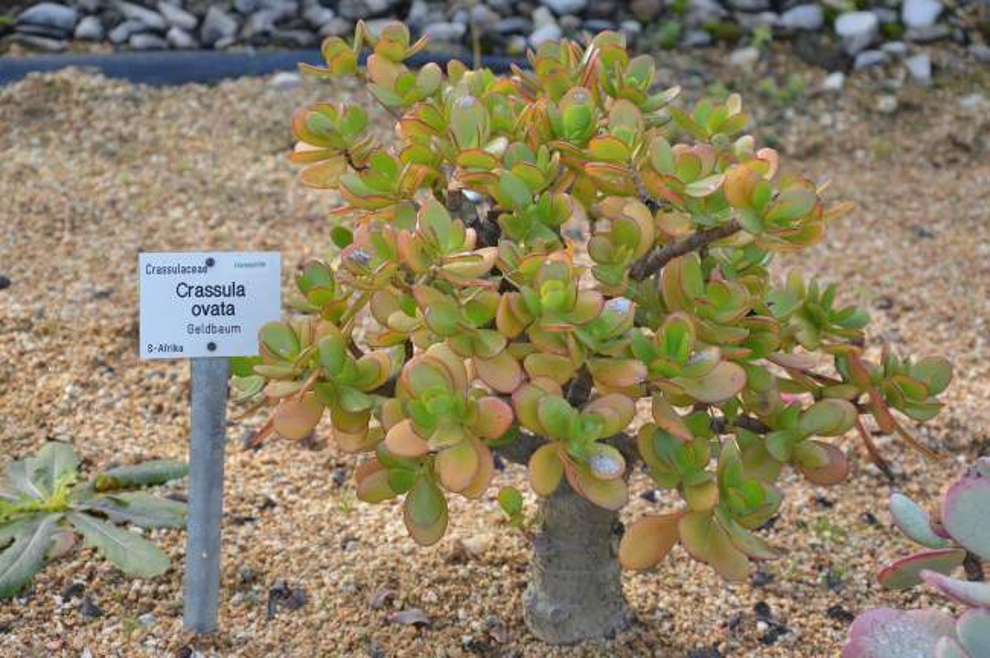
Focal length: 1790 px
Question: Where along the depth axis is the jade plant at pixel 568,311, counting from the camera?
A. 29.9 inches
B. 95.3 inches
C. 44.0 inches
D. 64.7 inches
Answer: C.

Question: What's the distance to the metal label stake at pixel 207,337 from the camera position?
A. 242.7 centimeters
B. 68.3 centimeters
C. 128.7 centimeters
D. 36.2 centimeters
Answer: C.

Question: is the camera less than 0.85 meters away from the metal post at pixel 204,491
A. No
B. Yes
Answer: A.

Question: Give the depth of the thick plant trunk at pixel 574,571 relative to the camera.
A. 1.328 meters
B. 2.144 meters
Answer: A.

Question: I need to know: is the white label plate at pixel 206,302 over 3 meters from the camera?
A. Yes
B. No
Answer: B.

